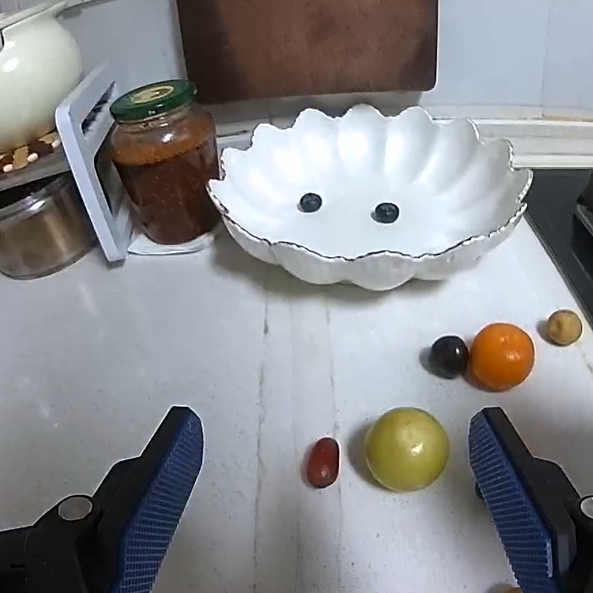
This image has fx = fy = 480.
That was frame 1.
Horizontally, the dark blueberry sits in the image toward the right.
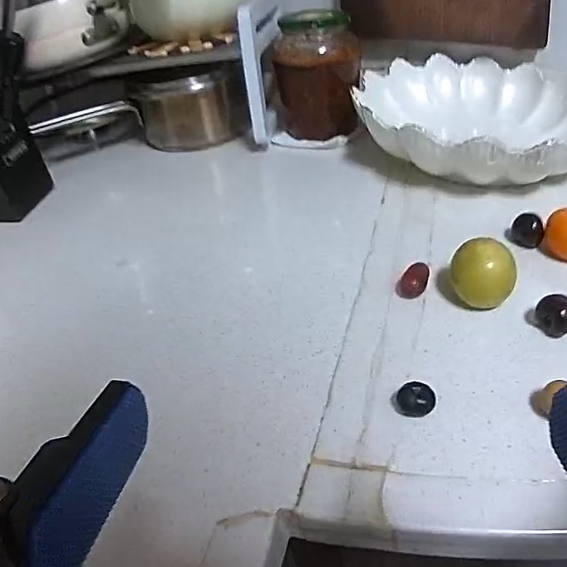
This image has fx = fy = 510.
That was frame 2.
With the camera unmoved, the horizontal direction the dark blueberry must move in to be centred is left.
